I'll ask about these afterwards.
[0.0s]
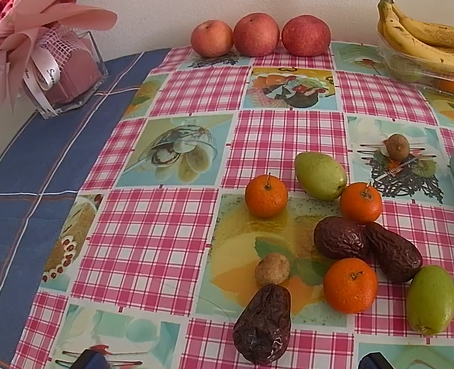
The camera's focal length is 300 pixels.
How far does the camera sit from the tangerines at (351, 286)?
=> 17.0 cm from the camera.
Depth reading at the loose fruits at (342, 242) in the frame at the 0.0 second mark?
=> Maybe 19.5 cm.
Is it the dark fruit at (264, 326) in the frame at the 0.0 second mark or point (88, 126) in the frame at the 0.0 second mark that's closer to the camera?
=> The dark fruit at (264, 326) in the frame at the 0.0 second mark is in front.
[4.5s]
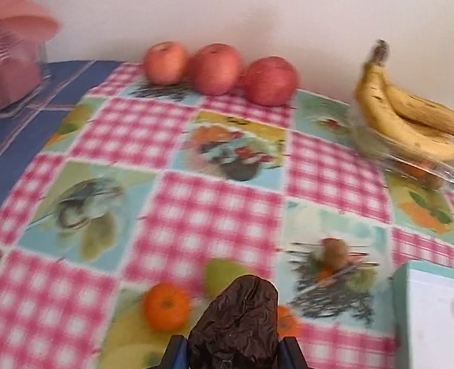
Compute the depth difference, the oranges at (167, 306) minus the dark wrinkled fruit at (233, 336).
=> Around 8.2 cm deeper.
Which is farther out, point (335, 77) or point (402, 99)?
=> Point (335, 77) is the more distant one.
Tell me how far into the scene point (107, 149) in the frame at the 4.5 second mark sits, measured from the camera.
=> 31.8 cm from the camera.
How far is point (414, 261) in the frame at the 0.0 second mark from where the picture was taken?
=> Its depth is about 17.5 cm.
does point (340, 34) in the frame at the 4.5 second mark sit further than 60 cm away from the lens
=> No
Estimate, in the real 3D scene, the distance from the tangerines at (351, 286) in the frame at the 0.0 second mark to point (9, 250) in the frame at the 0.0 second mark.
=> Looks like 36.0 cm.
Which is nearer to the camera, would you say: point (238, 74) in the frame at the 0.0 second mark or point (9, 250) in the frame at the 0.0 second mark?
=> Point (9, 250) in the frame at the 0.0 second mark sits closer.
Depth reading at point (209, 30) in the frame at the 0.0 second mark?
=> That's 45.1 cm.
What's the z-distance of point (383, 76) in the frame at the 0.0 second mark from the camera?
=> 39.0 cm from the camera.
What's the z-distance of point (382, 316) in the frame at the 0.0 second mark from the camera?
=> Around 17.9 cm.
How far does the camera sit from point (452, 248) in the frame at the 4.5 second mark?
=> 27.7 cm from the camera.
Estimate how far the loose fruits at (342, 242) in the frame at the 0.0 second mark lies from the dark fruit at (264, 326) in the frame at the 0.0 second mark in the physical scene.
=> Approximately 8.1 cm.
